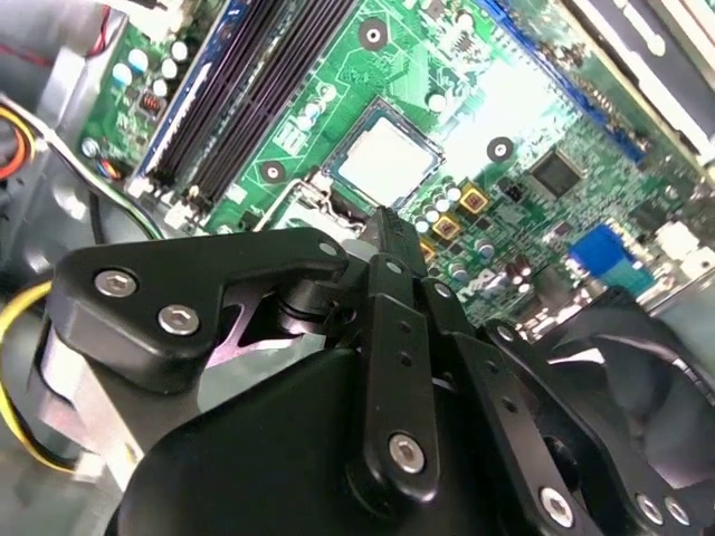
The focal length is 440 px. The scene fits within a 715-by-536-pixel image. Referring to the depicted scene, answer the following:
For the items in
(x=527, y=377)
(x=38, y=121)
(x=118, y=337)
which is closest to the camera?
(x=118, y=337)

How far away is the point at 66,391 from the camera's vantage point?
7.4 centimetres

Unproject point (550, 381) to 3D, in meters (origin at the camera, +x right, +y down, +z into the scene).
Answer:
(0.049, 0.030, 0.112)

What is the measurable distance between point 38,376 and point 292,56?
150mm

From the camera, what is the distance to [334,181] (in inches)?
8.30

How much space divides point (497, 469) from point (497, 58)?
163 millimetres

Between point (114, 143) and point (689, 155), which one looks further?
point (114, 143)

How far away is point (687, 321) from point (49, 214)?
1.024 ft

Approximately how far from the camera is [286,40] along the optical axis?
0.177 metres

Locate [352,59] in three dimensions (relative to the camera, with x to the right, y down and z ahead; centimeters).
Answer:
(-0.2, -8.5, 18.3)

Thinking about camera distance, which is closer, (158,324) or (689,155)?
(158,324)

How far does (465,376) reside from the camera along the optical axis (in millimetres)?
93

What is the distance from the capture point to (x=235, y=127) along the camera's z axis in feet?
0.640

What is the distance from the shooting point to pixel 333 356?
0.280ft

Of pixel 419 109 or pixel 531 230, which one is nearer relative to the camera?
pixel 419 109

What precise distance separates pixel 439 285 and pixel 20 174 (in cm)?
21.6

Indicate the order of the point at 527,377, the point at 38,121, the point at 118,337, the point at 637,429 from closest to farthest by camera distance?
the point at 118,337, the point at 527,377, the point at 637,429, the point at 38,121

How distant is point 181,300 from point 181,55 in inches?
5.34

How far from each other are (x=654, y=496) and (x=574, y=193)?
153 millimetres

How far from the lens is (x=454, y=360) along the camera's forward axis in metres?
0.099

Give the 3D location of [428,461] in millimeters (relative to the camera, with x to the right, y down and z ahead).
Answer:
(11, 29, 65)

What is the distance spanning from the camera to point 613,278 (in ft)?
0.663

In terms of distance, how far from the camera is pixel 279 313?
0.114 meters
